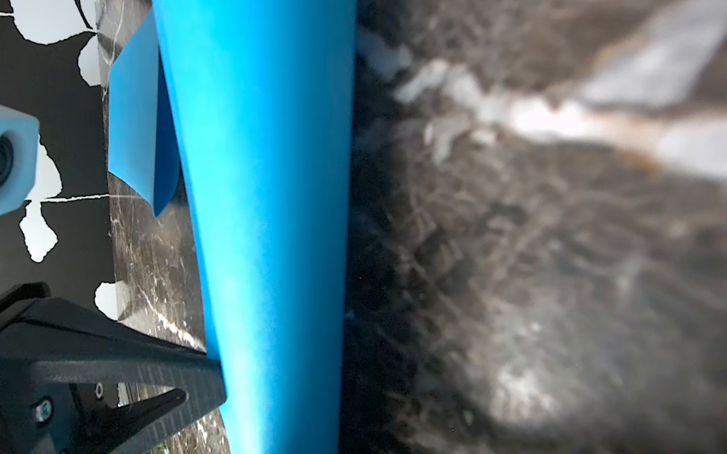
I want the one farther from the camera, the spot at pixel x=129, y=24 or the spot at pixel x=560, y=280. The spot at pixel x=129, y=24.
Camera-to-spot at pixel x=475, y=263 range? About 0.065 m.
Which is farther from the spot the photo was taken from, the spot at pixel x=263, y=416 or the spot at pixel x=30, y=23? The spot at pixel x=30, y=23.
